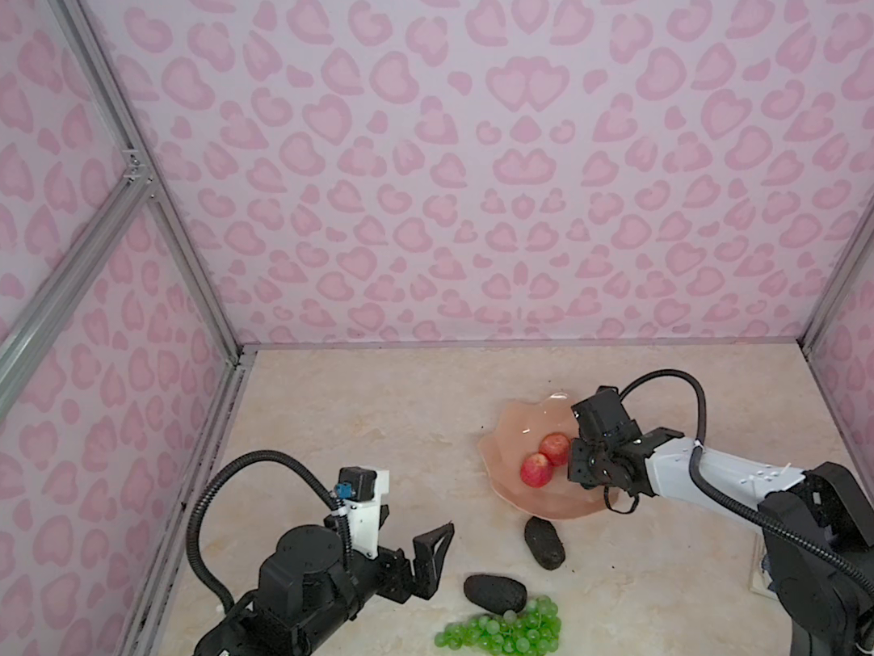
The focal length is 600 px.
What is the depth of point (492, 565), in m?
0.93
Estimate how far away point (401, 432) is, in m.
1.10
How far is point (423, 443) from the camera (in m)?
1.08
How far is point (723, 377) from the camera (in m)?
1.18
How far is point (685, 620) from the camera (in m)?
0.88
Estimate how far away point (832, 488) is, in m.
0.53
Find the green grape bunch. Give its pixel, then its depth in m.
(531, 630), 0.812 m
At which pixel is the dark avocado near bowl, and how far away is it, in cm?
(541, 537), 91.4 cm
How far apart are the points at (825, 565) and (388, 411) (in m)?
0.79
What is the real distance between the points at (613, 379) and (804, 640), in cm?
66.4
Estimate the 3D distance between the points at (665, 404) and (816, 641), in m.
0.62
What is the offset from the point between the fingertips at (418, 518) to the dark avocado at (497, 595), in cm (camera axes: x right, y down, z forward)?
9.7, 13.5, 13.1
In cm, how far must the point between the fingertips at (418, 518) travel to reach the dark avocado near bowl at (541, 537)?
25.9
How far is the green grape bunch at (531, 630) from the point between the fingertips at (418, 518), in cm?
23.6
